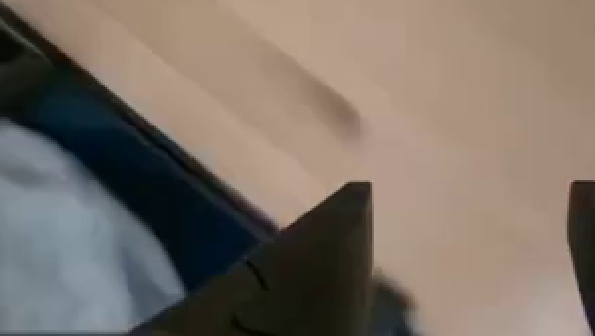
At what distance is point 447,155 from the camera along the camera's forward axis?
230 millimetres

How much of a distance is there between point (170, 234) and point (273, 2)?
0.147m

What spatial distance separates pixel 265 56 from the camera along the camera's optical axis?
25.9 cm

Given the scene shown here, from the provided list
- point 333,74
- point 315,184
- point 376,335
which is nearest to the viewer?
point 333,74

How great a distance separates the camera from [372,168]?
25.8cm

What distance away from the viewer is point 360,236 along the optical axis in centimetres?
9.1

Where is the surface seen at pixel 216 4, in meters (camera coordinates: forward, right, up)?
(0.260, -0.032, 0.066)

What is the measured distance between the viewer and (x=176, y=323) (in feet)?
0.212

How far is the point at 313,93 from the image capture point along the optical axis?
25.5 cm

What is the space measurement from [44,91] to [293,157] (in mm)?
137

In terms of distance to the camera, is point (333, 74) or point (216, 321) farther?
point (333, 74)

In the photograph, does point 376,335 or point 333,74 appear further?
point 376,335

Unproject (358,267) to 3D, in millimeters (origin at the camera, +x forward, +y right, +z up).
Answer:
(91, 9, -14)

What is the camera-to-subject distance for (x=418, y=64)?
0.708 feet

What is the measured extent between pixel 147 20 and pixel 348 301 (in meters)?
0.234

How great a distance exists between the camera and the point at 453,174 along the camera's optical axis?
0.768 feet

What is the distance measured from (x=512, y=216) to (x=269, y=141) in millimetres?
112

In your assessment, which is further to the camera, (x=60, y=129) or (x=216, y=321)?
(x=60, y=129)

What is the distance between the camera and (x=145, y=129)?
34.4cm

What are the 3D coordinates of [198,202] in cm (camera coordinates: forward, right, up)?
(33.6, -4.8, -1.6)

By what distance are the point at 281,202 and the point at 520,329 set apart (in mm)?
120

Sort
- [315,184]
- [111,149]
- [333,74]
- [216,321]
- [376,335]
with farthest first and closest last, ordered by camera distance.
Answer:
[111,149]
[376,335]
[315,184]
[333,74]
[216,321]

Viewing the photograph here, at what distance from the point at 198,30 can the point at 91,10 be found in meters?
0.068
